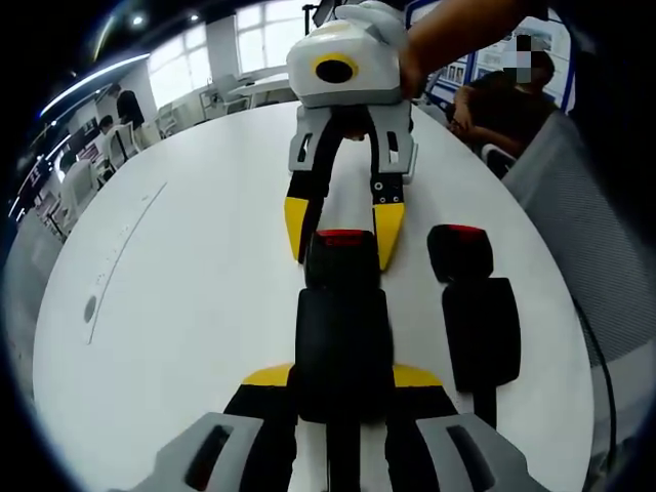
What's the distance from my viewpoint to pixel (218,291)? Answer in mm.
156
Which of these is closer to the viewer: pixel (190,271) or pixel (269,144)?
pixel (190,271)
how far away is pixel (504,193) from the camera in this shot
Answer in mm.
237
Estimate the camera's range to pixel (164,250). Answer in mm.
185
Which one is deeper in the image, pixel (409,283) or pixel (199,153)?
pixel (199,153)
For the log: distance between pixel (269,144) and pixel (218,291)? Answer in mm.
275
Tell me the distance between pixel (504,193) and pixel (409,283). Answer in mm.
234
